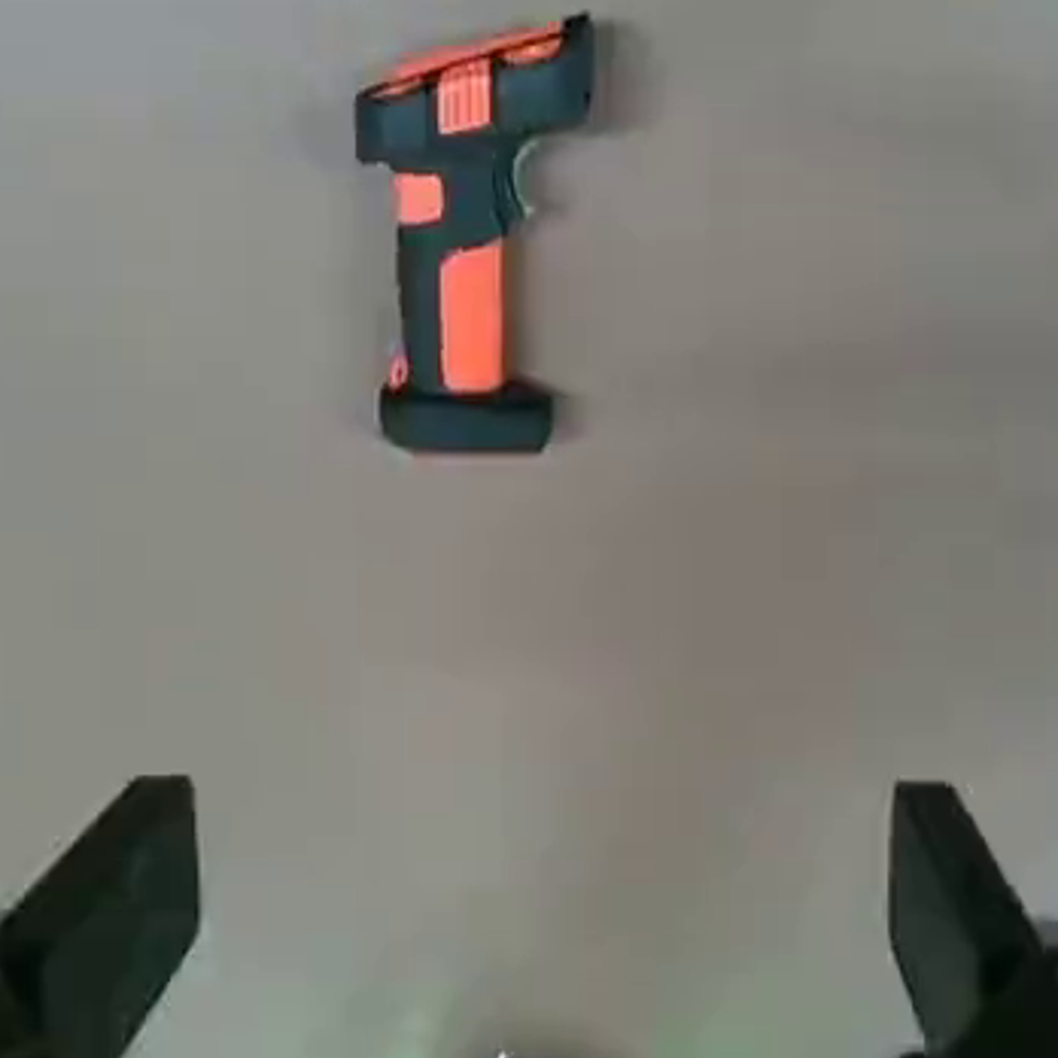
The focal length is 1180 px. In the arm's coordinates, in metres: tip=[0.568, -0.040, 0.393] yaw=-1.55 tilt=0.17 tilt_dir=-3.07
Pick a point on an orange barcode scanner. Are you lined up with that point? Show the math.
Orange barcode scanner: at (457, 117)
Spot straight below the gripper: (601, 270)
Offset right in the picture: about -0.058 m
Offset up in the picture: about 0.069 m
Picture right, in the arm's axes = (cos(yaw), sin(yaw)) = (cos(-1.55), sin(-1.55)) = (0.021, -1.000)
Picture up, in the arm's axes = (-sin(yaw), cos(yaw)) = (1.000, 0.021)
Move = offset right * picture right + offset up * picture up = -0.058 * (0.021, -1.000) + 0.069 * (1.000, 0.021) = (0.068, 0.059) m
New position = tip + move = (0.568, -0.040) + (0.068, 0.059) = (0.636, 0.019) m
Distance to move = sqrt(0.068^2 + 0.059^2) = 0.090 m
Lined up (within 0.02 m)? 0.090 >= 0.02, so no
